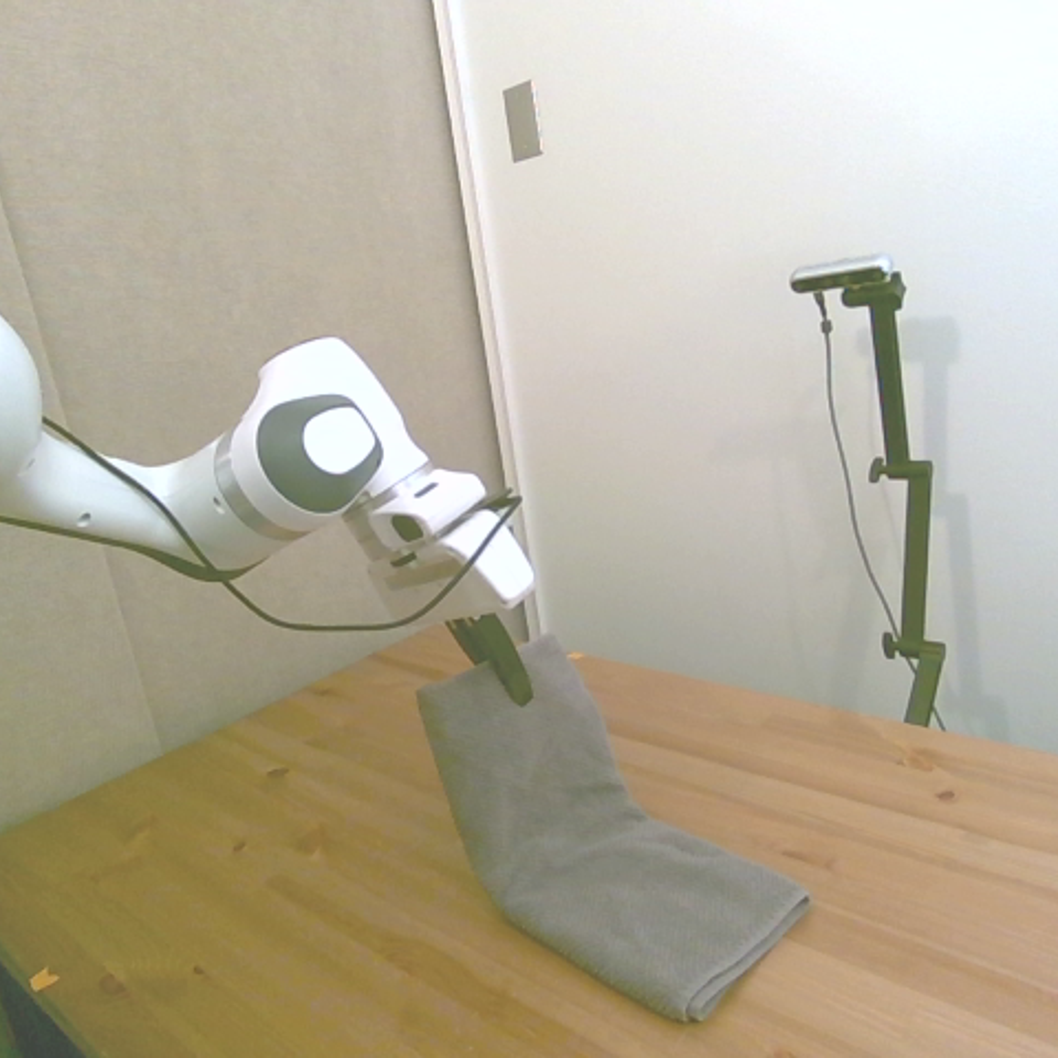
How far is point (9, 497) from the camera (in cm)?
51.1
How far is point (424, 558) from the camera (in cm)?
72.0
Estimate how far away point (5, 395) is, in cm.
45.0
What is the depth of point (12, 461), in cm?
47.1
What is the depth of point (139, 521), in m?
0.62
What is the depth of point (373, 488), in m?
0.69
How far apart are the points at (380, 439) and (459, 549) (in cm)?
10.3
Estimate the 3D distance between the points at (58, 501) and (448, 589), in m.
0.29
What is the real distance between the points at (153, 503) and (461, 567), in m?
0.23
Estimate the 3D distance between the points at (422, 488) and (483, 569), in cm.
8.9
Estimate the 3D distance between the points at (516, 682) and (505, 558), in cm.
14.4
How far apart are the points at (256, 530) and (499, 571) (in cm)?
17.8
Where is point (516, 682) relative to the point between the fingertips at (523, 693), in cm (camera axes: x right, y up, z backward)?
-0.5, 1.2, 1.3
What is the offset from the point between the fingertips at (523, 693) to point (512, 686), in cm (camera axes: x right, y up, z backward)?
-0.9, 0.9, 1.7
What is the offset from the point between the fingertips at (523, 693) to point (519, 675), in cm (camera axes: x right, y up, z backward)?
-0.3, 1.8, 1.2
